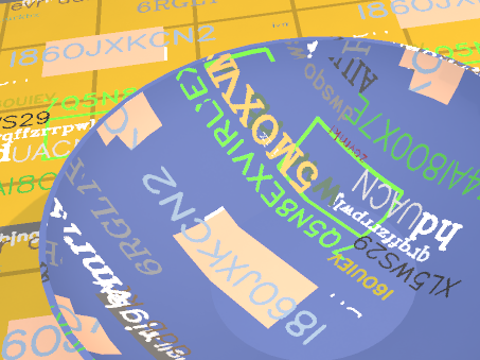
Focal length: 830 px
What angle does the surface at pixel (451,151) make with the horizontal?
38°

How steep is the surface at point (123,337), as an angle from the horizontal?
41°

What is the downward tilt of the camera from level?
44°

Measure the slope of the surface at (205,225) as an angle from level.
33°

